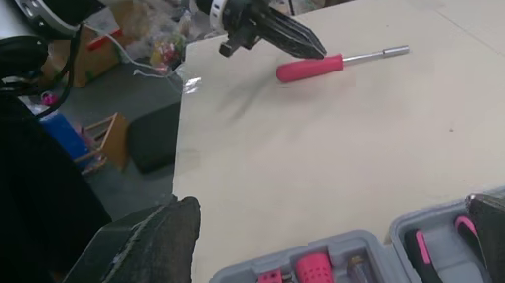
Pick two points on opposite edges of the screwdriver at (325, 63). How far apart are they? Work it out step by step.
Real size ≈ 17.1 cm
Edges: (276, 75), (406, 45)
Apparent size = √((406 - 276)² + (75 - 45)²) = 133 px
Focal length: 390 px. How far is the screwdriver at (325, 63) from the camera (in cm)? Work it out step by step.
Depth = focal length × real size / apparent size = 390 × 17.1 / 133 = 50.1 cm
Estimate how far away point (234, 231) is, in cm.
31.9
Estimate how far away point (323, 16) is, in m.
0.648
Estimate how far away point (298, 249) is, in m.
0.269
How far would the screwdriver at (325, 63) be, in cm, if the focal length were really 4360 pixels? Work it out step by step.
Depth = focal length × real size / apparent size = 4360 × 17.1 / 133 = 560.6 cm
